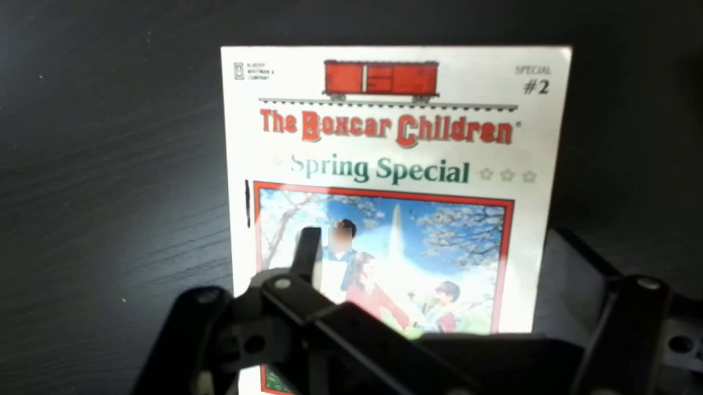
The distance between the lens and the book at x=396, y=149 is 17.2cm.
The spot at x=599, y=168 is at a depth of 16.0cm.
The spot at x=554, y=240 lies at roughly 15.2cm from the camera.
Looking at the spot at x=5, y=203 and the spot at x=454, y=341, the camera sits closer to the spot at x=454, y=341.
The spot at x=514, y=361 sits 8.8cm from the camera.
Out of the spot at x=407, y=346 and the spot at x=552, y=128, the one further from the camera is the spot at x=552, y=128.
